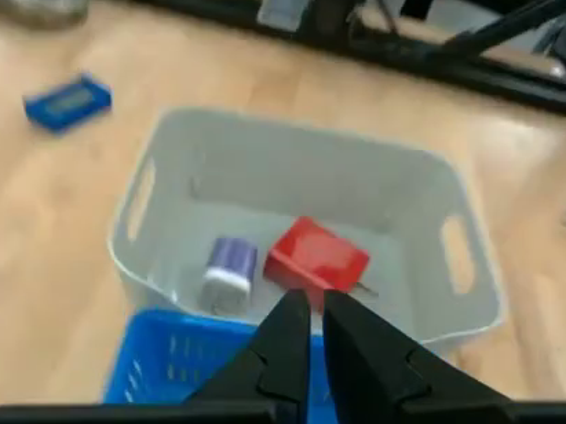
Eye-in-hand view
The range from the camera to the red block seen at (316, 260) is 284 mm.
The direct distance between the surface at (102, 271) and the red block seen at (316, 260) works out to 136 mm.
In camera coordinates, the surface at (79, 65) has a depth of 427 mm.
Comparing how far the surface at (245, 245) and the surface at (22, 168) are from the camera, the nearer is the surface at (245, 245).
The z-distance from the camera to the surface at (266, 8) is 547 mm.
